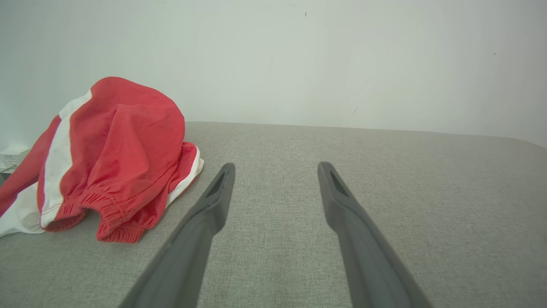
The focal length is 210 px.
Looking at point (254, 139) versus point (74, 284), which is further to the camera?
point (254, 139)

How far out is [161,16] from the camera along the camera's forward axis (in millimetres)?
534

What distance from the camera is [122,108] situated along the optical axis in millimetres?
257

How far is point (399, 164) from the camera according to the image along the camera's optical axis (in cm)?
33.8

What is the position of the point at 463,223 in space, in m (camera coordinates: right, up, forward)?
(0.234, -0.073, 0.242)

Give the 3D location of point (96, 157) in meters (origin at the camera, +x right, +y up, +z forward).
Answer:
(-0.199, 0.007, 0.227)

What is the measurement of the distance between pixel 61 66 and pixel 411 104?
1083 millimetres

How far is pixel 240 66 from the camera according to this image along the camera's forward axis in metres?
0.590

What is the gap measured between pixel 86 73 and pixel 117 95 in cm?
50.3

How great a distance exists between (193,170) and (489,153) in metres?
0.556

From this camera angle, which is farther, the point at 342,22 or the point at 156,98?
the point at 342,22

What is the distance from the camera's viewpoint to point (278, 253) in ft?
0.684

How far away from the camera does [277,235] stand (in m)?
0.224

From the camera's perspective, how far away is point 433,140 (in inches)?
17.06

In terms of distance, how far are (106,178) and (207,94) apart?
480 millimetres

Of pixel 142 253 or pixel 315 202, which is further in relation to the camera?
pixel 315 202

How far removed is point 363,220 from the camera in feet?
0.244

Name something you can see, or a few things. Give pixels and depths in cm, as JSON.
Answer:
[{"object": "garment", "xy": [110, 154], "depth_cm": 22.6}]
